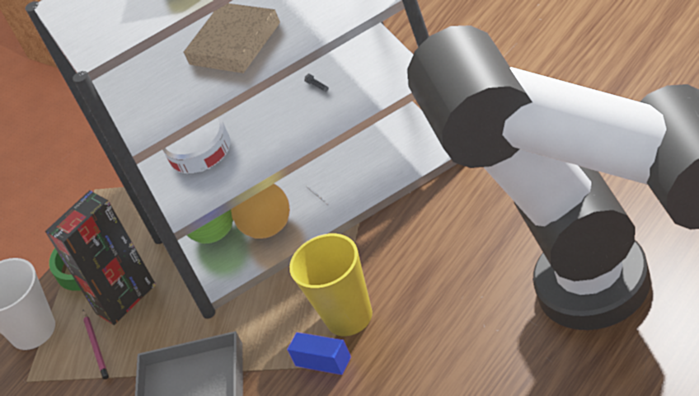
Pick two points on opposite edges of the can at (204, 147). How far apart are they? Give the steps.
Actual size ≈ 8.2 cm
Opposite edges: (172, 166), (228, 134)
Apparent size = sqrt((228 - 172)^2 + (166 - 134)^2) = 64 px
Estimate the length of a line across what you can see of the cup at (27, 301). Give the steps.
Actual size ≈ 11.8 cm
Opposite edges: (27, 261), (27, 349)
Apparent size = 349 - 261 = 88 px
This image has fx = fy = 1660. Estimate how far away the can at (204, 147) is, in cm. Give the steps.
Distance = focal length * actual size / apparent size = 1660 * 8.2 / 64 = 212.7 cm
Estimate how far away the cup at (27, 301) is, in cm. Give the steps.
Distance = focal length * actual size / apparent size = 1660 * 11.8 / 88 = 222.6 cm
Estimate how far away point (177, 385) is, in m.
2.086
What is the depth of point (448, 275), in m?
2.089
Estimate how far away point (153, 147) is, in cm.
197.3
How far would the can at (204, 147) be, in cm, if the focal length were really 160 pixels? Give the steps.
Distance = focal length * actual size / apparent size = 160 * 8.2 / 64 = 20.5 cm
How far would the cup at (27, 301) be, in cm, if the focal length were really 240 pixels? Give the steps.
Distance = focal length * actual size / apparent size = 240 * 11.8 / 88 = 32.2 cm
